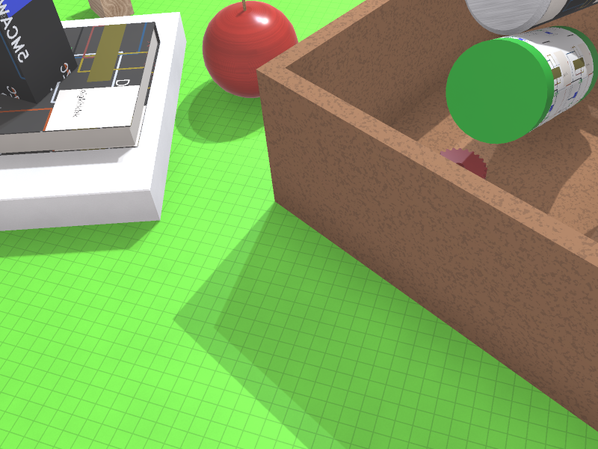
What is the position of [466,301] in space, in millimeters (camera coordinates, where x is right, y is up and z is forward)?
(98, -46, 389)

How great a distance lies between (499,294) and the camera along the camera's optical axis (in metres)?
0.361

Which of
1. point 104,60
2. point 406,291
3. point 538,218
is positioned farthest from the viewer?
point 104,60

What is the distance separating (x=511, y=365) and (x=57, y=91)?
38.8 centimetres

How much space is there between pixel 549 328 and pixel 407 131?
23.4 cm

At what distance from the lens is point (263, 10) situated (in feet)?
1.767

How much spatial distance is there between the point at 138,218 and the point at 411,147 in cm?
23.0

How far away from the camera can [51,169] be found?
0.491 meters

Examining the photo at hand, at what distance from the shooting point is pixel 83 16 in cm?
69.3

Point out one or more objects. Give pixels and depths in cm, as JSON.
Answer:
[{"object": "bottle", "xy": [519, 81], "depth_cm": 39.9}]

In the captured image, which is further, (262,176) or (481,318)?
(262,176)

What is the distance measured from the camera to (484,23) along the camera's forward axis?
1.463 ft

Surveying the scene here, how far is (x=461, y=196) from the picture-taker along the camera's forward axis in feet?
1.102

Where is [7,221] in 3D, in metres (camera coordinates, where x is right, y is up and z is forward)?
(-0.217, 0.002, 0.491)

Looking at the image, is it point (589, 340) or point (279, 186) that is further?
point (279, 186)

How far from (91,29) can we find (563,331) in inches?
17.79

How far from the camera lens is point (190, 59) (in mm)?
629

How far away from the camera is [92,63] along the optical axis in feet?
1.769
